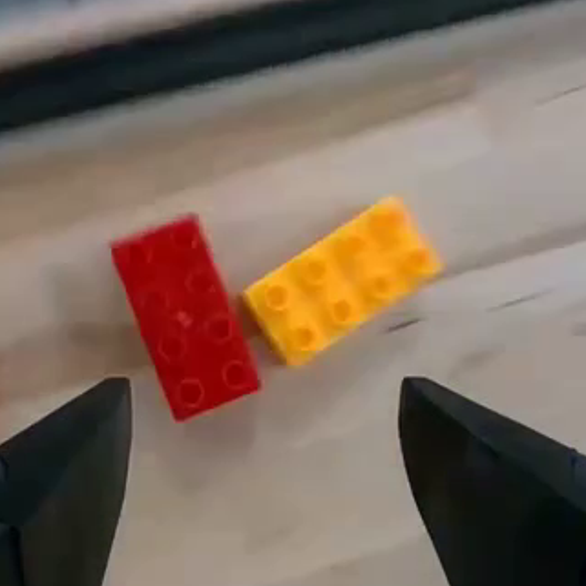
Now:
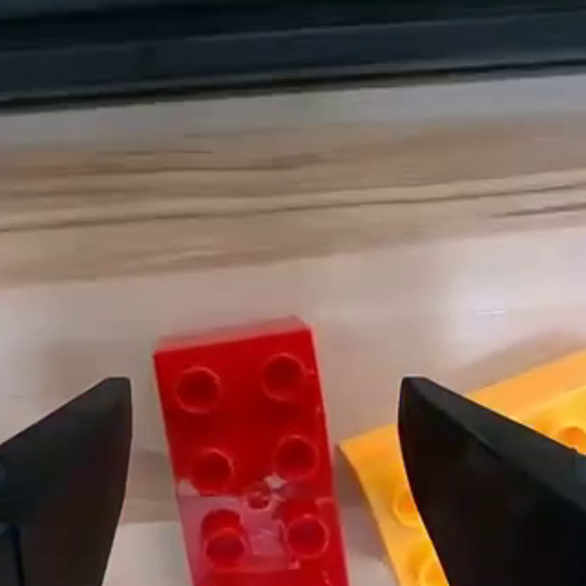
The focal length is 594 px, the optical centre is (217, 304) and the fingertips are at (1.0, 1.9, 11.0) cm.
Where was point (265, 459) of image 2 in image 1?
[186, 293]
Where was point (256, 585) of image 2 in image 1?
[195, 364]
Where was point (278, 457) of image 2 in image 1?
[193, 291]
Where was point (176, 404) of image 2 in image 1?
[127, 272]
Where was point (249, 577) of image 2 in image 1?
[190, 361]
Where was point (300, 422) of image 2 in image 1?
[203, 270]
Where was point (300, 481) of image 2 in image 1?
[209, 302]
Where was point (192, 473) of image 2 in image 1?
[144, 308]
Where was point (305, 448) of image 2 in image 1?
[209, 283]
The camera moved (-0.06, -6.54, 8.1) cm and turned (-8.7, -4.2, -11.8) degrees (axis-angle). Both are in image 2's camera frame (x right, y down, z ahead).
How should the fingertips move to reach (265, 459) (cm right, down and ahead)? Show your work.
Match in image 1: (186, 293)
Lens distortion: small
Corrected for the turn = (186, 293) rotated by (8.7, 4.2, 11.8) degrees = (242, 201)
Shift in y = 201 - 459 = -258 px
Pixels from centre = 201 - 304 = -103 px
Depth = (focal length * move down - pixels from centre * move ahead) / shift = (594 * (-6.54) - (-103) * 8.1) / (-258) = (-3884.76 - (-834.3)) / (-258) = -3050.46 / (-258) = 11.8 cm
Right of the camera = (x - centre x) * depth / focal length = (265 - 217) * 11.8 / 594 = 1.0 cm
Down from the camera = (y - centre y) * depth / focal length = (459 - 304) * 11.8 / 594 = 3.1 cm
Offset = (right, down, depth) - fingertips = (1.0, 3.1, 11.8) - (1.0, 1.9, 11.0) = (0.0, 1.2, 0.8) cm
Would closing now pinch that exact spot? maybe
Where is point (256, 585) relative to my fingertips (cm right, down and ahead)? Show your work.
Match in image 1: (195, 364)
Lens distortion: small
Corrected for the turn = (195, 364) rotated by (8.7, 4.2, 11.8) degrees = (236, 273)
Shift in y = 273 - 585 = -312 px
Pixels from centre = 273 - 304 = -31 px
Depth = (focal length * move down - pixels from centre * move ahead) / shift = (594 * (-6.54) - (-31) * 8.1) / (-312) = (-3884.76 - (-251.1)) / (-312) = -3633.66 / (-312) = 11.6 cm
Right of the camera = (x - centre x) * depth / focal length = (256 - 217) * 11.6 / 594 = 0.8 cm
Down from the camera = (y - centre y) * depth / focal length = (585 - 304) * 11.6 / 594 = 5.5 cm
Offset = (right, down, depth) - fingertips = (0.8, 5.5, 11.6) - (1.0, 1.9, 11.0) = (-0.2, 3.6, 0.6) cm
Would closing now pinch that exact spot? no
